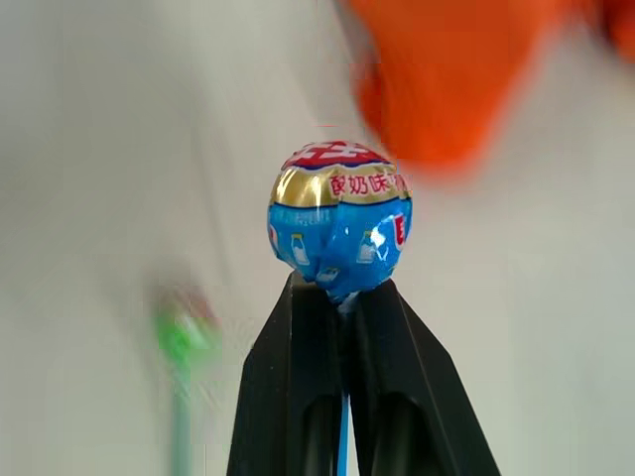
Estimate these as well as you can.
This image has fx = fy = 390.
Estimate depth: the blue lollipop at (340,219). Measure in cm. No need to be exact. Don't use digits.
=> seven centimetres
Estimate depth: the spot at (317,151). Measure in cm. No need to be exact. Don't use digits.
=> eight centimetres
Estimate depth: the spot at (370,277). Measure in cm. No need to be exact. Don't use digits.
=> seven centimetres
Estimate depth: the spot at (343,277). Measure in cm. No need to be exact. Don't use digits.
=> seven centimetres
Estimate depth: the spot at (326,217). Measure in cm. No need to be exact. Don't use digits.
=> seven centimetres
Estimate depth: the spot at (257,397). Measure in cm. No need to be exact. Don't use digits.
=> six centimetres
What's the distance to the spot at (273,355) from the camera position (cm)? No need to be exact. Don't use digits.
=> seven centimetres
